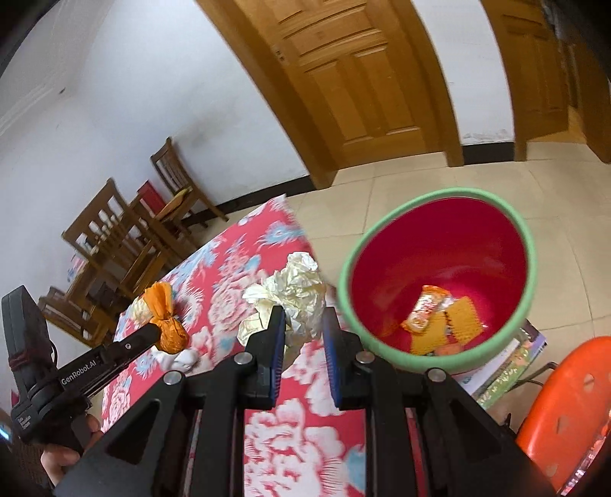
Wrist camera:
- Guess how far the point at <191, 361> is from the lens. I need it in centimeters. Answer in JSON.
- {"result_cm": 26.2}
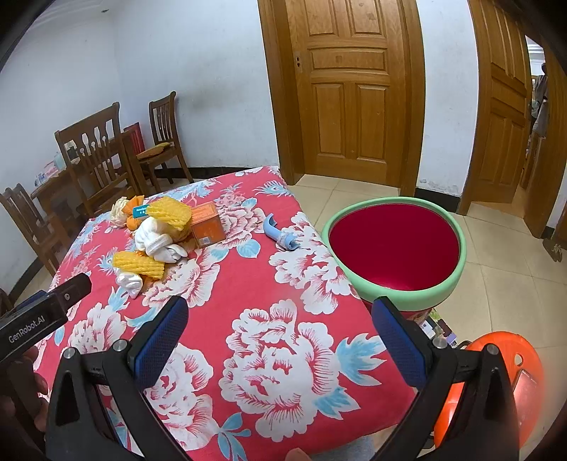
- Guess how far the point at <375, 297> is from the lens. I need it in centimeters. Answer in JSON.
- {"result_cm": 23.8}
